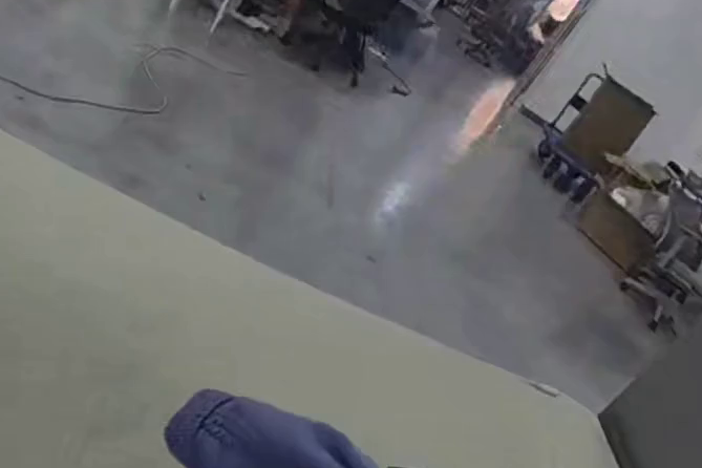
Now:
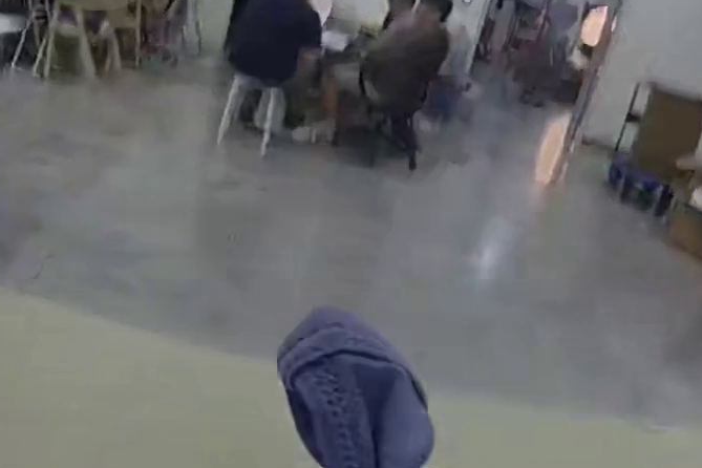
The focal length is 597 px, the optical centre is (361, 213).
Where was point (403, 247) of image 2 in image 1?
[327, 157]
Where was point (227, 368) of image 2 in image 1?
[133, 231]
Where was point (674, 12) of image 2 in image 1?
[646, 17]
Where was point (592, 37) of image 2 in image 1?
[559, 15]
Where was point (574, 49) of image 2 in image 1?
[537, 22]
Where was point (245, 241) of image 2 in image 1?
[175, 110]
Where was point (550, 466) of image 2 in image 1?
[441, 401]
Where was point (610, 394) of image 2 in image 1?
[493, 352]
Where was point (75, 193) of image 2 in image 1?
[16, 20]
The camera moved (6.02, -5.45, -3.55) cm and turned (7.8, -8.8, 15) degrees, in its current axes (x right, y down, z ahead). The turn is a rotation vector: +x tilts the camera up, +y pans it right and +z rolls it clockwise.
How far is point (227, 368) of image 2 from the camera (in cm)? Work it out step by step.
Match in image 1: (133, 231)
Lens distortion: too large to triangulate
Depth by eye ≈ 108.2 cm
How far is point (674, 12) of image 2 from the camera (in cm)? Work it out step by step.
Match in image 1: (646, 17)
Lens distortion: too large to triangulate
Depth by eye ≈ 636.4 cm
